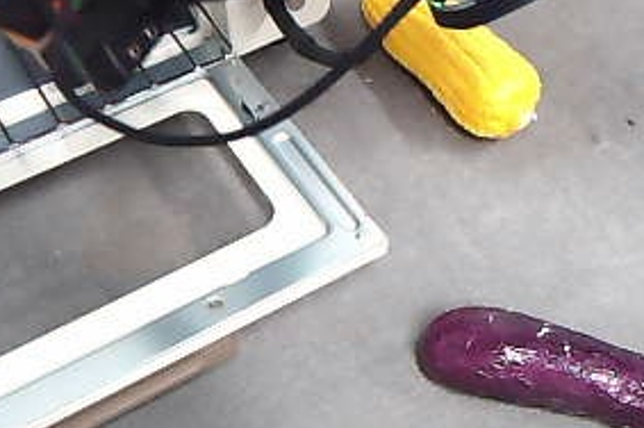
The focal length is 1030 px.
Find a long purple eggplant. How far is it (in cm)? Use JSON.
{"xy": [522, 358], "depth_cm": 46.3}
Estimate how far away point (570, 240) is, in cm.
53.5
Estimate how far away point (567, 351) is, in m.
0.463
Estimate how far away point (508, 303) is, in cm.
51.6
